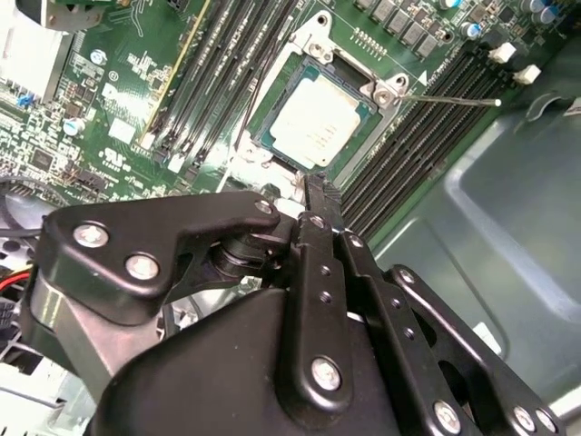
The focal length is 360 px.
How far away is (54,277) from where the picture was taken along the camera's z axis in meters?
0.067

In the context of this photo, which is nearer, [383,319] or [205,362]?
[205,362]

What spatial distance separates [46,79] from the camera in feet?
0.635

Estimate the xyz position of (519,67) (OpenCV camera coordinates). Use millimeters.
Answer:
(121, -77, 186)

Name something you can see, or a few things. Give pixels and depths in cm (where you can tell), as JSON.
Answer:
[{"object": "cpu", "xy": [318, 123], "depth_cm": 20.8}, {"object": "thin wire lever", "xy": [454, 101]}]

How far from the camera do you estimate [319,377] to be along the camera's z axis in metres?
0.063

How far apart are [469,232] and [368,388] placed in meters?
0.147

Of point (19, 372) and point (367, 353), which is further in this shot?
point (19, 372)

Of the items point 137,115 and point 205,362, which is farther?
point 137,115

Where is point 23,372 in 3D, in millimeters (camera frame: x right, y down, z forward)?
(-160, 95, 214)

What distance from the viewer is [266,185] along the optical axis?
23.1cm

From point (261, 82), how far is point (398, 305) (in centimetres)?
15.2

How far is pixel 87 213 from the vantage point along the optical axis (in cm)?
7.5

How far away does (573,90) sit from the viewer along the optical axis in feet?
0.585

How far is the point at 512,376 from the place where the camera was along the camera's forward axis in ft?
0.315

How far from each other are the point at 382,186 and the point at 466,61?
0.085 m

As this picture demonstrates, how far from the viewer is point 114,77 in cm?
20.2

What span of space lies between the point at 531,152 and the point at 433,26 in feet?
0.277
